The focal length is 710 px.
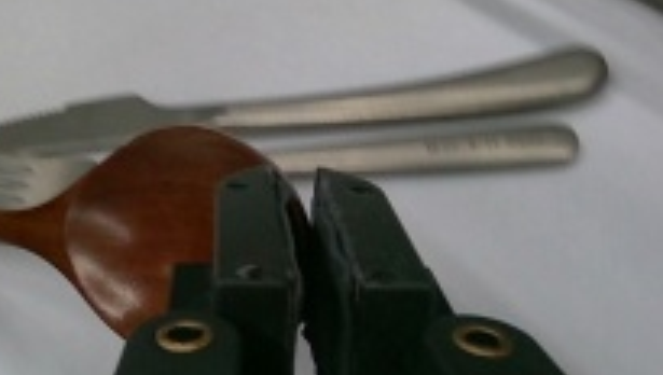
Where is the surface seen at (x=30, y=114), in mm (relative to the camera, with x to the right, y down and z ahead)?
(-101, -24, 224)

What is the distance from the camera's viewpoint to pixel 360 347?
7.6 centimetres

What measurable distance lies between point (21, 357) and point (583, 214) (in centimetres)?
14.6

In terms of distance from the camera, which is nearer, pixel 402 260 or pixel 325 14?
pixel 402 260

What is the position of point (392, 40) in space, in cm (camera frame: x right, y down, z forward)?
(1.8, -4.6, 22.3)

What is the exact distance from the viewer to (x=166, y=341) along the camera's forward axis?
0.224 ft

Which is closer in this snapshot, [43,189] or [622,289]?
[622,289]

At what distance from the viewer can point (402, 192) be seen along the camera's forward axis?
0.191 meters

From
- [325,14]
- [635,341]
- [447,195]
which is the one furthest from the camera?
[325,14]

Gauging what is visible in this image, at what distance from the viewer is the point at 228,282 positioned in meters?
0.074

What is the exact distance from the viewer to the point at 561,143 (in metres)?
0.190

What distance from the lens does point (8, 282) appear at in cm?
18.8

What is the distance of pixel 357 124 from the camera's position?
0.206 metres

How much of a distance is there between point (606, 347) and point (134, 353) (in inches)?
5.00

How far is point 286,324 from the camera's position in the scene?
0.074m

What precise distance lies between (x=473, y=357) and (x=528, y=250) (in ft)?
0.369

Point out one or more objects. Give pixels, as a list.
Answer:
- brown wooden spoon (143,208)

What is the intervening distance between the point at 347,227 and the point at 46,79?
0.183 metres
